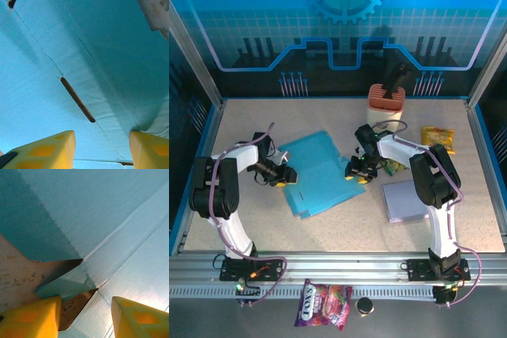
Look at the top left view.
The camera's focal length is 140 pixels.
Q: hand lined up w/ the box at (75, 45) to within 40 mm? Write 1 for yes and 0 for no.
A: 0
